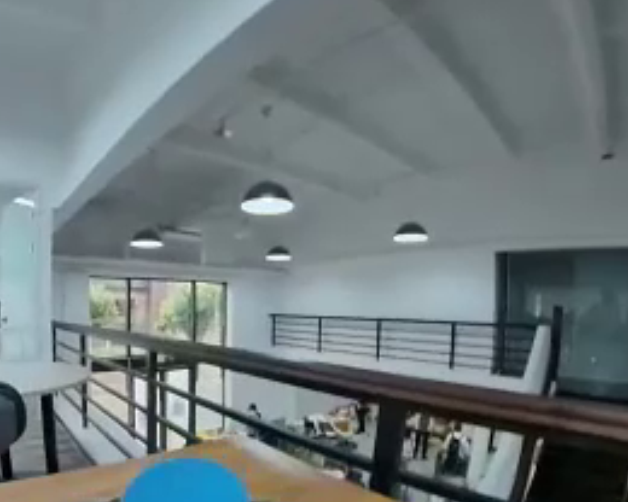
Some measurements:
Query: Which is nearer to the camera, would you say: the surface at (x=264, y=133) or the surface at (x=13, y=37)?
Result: The surface at (x=13, y=37)
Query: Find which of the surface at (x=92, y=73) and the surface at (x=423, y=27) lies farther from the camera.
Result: The surface at (x=423, y=27)
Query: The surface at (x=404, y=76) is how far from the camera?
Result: 13.8 feet
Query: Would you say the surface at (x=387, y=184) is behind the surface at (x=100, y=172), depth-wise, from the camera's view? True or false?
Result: True
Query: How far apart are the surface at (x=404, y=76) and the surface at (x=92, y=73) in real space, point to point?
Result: 10.6 feet
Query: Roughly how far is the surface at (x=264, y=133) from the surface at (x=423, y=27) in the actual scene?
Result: 8.1 feet
